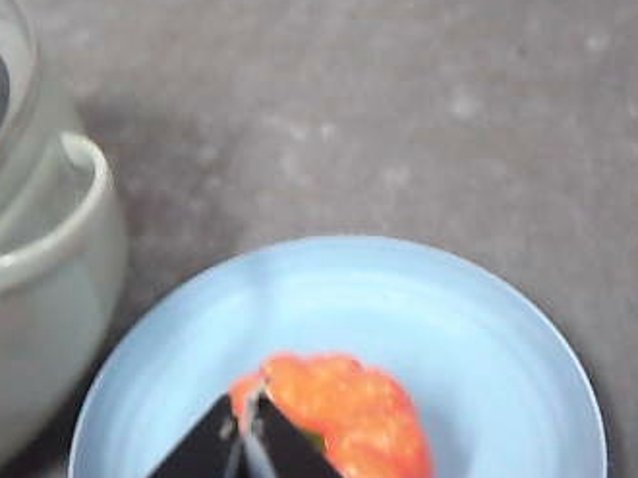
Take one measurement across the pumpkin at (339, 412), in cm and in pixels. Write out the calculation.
Physical size ≈ 7.1 cm
Edges: (265, 360), (433, 477)
Size in pixels = √((433 − 265)² + (477 − 360)²) = 205 px
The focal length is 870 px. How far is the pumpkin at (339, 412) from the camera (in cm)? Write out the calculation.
Distance = focal length × physical size / size in pixels = 870 × 7.1 / 205 = 30.1 cm
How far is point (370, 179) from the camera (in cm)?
45.4
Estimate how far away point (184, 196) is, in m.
0.472
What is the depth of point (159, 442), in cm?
36.6
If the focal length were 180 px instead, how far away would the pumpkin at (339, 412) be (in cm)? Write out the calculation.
Distance = focal length × physical size / size in pixels = 180 × 7.1 / 205 = 6.2 cm
